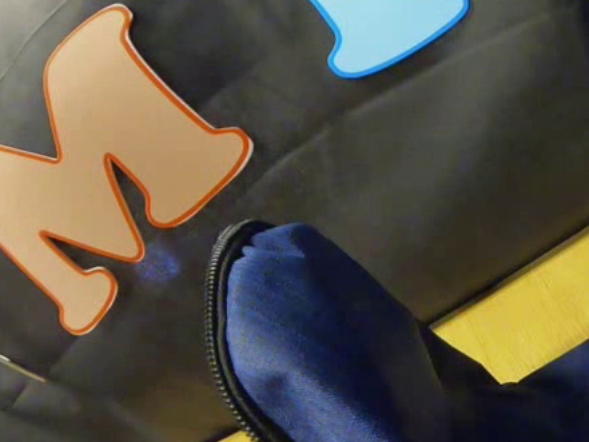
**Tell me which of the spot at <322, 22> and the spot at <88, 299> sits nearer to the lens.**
the spot at <322, 22>

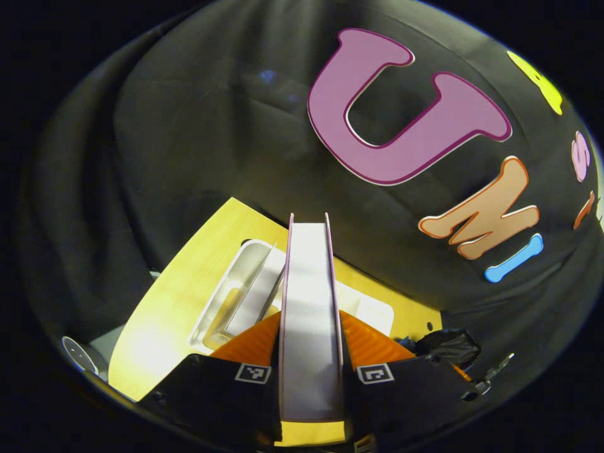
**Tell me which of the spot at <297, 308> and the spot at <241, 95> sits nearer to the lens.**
the spot at <297, 308>

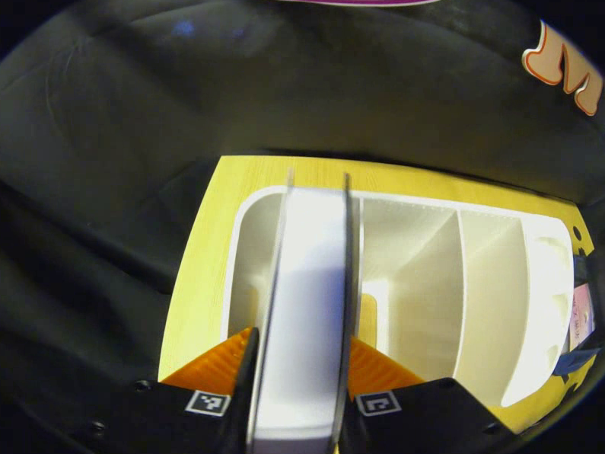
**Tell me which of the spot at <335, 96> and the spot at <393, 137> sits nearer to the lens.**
the spot at <335, 96>

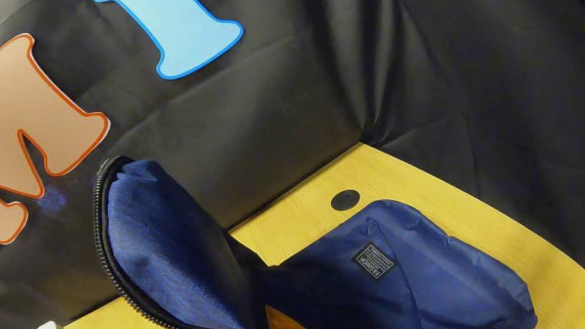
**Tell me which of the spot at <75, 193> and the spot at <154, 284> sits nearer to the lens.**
the spot at <154, 284>

